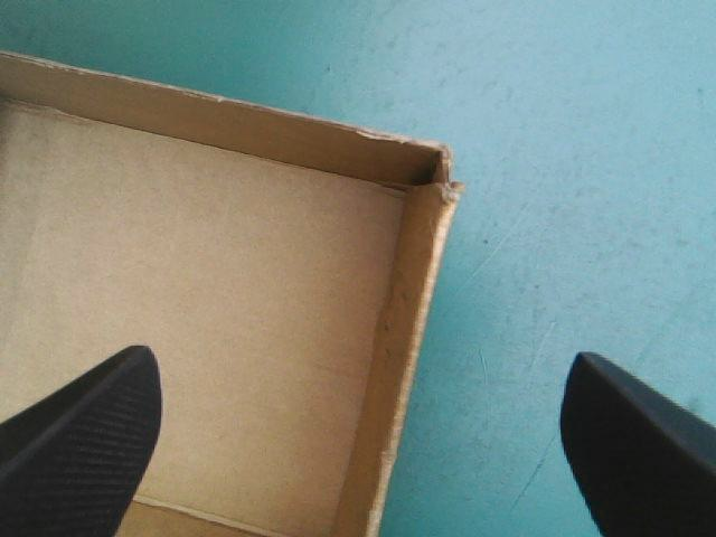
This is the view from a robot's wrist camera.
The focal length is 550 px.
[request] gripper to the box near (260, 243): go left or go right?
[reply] left
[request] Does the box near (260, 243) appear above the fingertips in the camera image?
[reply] yes
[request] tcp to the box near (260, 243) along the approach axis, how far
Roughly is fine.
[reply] approx. 14 centimeters
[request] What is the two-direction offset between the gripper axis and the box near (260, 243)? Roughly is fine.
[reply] 5 centimeters left and 2 centimeters down
